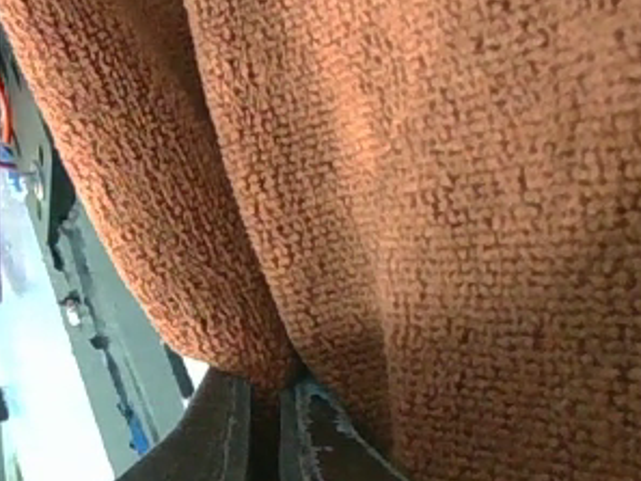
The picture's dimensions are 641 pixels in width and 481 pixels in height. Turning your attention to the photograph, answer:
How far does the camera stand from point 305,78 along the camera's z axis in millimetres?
118

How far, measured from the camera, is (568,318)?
3.44 inches

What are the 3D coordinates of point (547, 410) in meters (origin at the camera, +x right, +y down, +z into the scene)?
(0.022, 0.017, 0.092)

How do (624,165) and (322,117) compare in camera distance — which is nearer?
(624,165)

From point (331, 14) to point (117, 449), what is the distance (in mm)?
262

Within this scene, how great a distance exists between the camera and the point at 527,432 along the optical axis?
9.6 cm

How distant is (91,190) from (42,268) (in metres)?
0.298

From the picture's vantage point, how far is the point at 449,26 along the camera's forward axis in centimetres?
9.4

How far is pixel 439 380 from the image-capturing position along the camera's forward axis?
0.351ft

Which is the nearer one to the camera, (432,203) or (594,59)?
(594,59)

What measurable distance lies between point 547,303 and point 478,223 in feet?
0.037

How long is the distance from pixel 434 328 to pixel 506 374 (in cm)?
1.2

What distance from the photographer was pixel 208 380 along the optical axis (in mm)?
126

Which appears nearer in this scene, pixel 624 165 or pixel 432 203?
pixel 624 165

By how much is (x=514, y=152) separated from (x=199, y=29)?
0.183 ft

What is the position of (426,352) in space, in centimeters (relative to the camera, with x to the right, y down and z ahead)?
(1.2, 1.3, 10.7)

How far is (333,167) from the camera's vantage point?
11.8 cm

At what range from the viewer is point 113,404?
32.8 cm

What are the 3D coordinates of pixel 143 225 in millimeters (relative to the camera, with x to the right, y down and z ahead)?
(-25, -2, 132)

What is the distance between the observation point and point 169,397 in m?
0.271

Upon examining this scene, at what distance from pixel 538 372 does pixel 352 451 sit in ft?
0.070
